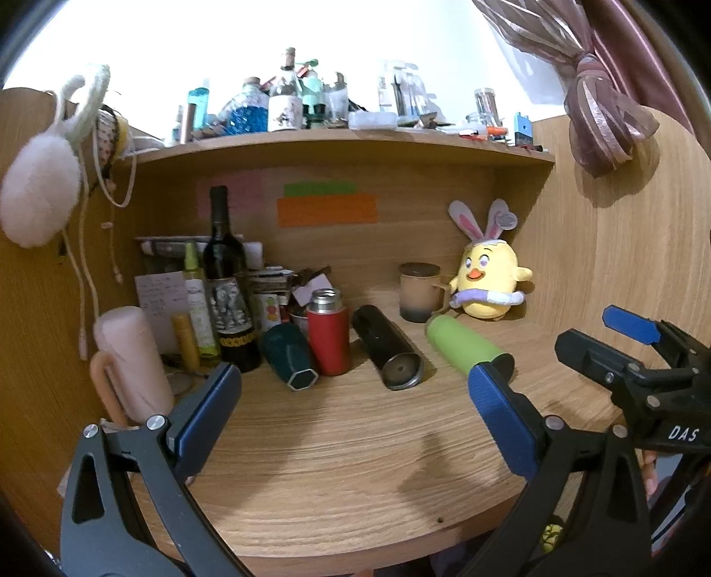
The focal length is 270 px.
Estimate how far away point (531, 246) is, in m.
0.51
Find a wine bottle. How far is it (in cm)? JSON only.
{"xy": [223, 257], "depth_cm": 35.9}
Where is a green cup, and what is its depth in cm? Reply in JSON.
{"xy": [460, 345], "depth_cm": 37.5}
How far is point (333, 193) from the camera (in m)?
0.54
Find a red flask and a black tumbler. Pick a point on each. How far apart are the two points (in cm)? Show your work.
Red flask: at (327, 313), depth ≈ 37.1 cm
Black tumbler: at (401, 367), depth ≈ 36.1 cm
Difference across the image ≈ 12.6 cm
Depth difference = 37.1 - 36.1 = 1.0 cm
Distance = sqrt(difference across the image^2 + depth difference^2) = sqrt(12.6^2 + 1.0^2) = 12.6 cm
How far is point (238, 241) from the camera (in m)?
0.38
